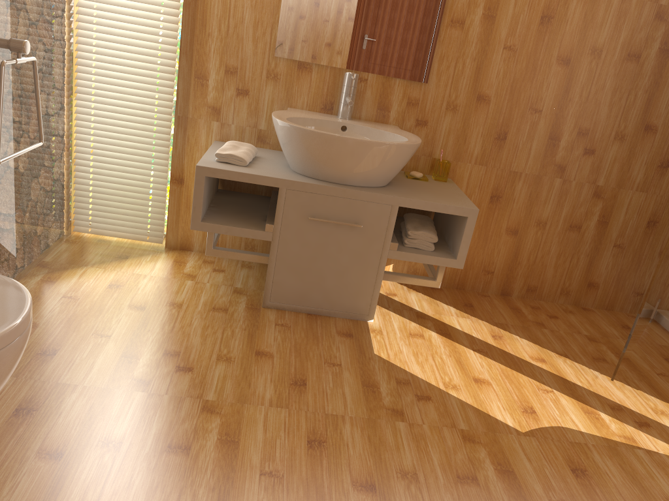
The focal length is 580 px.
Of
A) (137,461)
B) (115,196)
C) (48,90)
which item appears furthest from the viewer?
(115,196)

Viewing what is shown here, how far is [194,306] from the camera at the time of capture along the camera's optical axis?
237 centimetres

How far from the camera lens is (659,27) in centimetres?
259

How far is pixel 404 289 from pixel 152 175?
134 centimetres

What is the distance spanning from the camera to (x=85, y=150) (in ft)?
8.80

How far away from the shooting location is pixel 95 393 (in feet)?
5.78

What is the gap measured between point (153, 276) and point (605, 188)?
2.20 m

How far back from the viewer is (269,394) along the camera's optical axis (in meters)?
1.91

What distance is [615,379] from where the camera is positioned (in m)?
2.41

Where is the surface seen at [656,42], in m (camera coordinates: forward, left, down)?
(2.62, -1.46, -0.94)

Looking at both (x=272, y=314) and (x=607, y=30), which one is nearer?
(x=272, y=314)

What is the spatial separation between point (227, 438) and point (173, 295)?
905 mm

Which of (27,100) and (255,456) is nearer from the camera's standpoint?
(255,456)

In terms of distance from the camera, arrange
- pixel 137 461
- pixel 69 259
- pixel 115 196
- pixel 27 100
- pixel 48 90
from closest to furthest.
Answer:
pixel 137 461 < pixel 27 100 < pixel 48 90 < pixel 69 259 < pixel 115 196

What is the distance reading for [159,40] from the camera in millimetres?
2518

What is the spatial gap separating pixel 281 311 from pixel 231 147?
0.72 m

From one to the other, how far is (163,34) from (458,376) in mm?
1892

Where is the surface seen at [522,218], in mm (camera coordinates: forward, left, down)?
(2896, -939, -162)

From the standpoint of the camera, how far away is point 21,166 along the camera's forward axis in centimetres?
218

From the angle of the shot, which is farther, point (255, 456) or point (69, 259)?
point (69, 259)

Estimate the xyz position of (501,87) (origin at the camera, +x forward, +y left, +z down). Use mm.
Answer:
(2656, -765, -747)

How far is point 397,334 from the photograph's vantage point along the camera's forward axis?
8.03 ft

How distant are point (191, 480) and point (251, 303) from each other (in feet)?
3.41
